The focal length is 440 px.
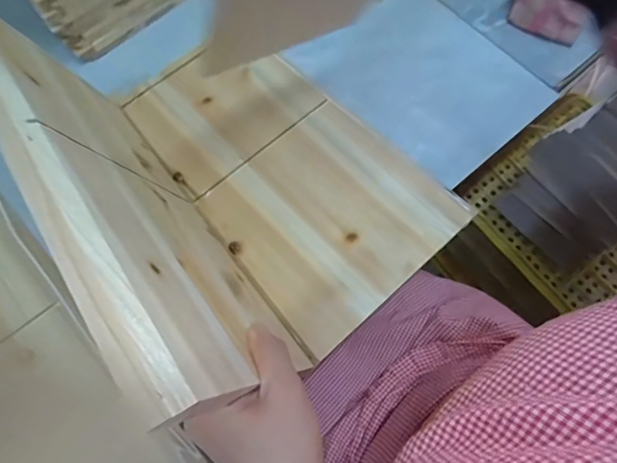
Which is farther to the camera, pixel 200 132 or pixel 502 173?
pixel 502 173

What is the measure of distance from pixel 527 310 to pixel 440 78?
0.615 meters

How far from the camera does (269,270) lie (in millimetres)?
417

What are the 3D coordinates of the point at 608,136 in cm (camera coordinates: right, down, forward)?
(40.5, -12.9, 58.9)

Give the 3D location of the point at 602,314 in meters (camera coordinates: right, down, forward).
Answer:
(0.158, 0.045, 0.235)

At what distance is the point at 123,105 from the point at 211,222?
0.589 feet

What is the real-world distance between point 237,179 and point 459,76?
306 millimetres

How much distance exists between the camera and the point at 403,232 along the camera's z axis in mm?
430

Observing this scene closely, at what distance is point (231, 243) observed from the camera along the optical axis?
16.87 inches

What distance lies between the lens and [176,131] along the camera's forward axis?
18.39 inches

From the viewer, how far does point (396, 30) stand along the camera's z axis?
1.743 feet

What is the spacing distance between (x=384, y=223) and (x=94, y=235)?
0.278 m

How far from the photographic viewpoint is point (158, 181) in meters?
0.402

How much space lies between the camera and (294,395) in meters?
0.259

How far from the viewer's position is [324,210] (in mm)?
437

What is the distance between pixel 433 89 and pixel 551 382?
0.405 meters

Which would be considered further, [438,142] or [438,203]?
[438,142]

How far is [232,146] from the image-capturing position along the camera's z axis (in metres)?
0.464

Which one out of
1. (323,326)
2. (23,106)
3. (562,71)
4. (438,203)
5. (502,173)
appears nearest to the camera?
(23,106)

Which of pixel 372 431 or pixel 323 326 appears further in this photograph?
pixel 372 431

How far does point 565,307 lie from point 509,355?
663 millimetres

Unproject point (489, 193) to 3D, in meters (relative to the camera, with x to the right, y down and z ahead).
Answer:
(0.375, -0.079, 0.901)

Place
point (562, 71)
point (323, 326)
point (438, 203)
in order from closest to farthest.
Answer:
point (323, 326)
point (438, 203)
point (562, 71)
